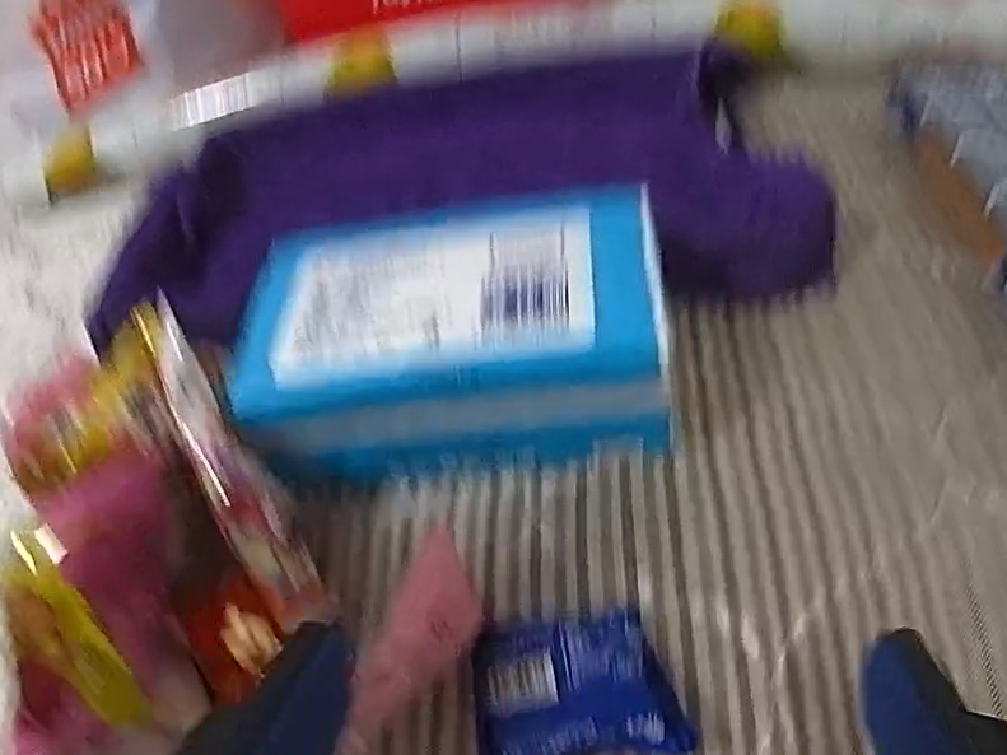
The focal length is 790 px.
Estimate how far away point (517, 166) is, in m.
0.427
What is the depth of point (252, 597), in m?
0.242
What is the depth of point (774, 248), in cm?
32.3
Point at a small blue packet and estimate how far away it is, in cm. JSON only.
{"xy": [564, 689], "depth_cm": 22.2}
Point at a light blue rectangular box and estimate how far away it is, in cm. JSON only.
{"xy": [479, 334], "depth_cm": 26.1}
